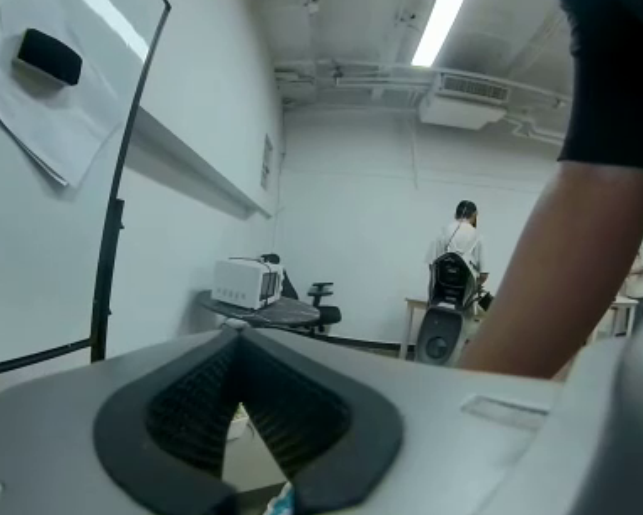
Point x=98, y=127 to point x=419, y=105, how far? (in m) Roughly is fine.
4.0 m

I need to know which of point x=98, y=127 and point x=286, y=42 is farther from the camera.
Point x=286, y=42

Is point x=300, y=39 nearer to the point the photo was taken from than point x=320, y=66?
Yes

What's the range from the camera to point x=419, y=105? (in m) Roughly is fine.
3.3 m

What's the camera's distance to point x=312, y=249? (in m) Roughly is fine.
3.3 m

